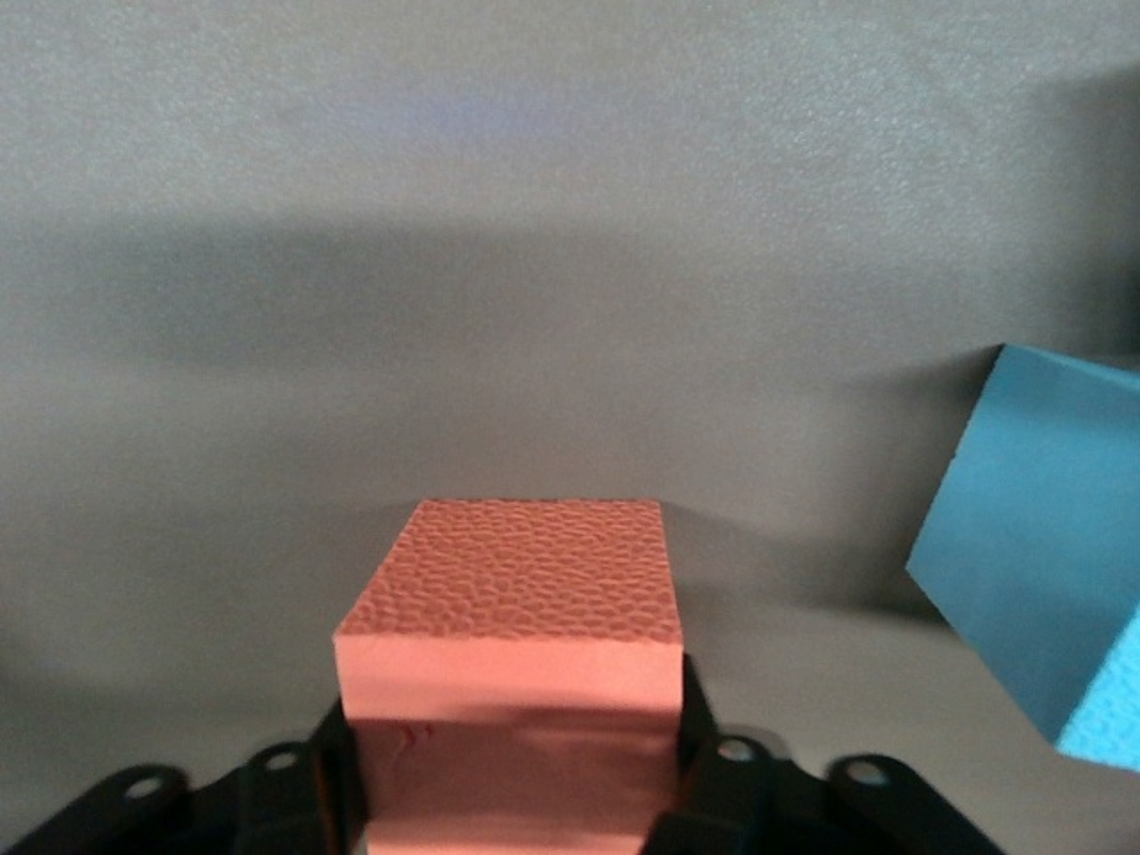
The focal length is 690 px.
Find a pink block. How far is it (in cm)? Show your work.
Pixel: (508, 642)
Edges: (341, 677), (679, 677)
Span in the image = 679 - 341 = 338 px
True span ≈ 5.6 cm
Depth = focal length × true span / span in the image = 690 × 5.6 / 338 = 11.4 cm
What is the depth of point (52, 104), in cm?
14.6
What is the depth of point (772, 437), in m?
0.161
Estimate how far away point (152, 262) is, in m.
0.156
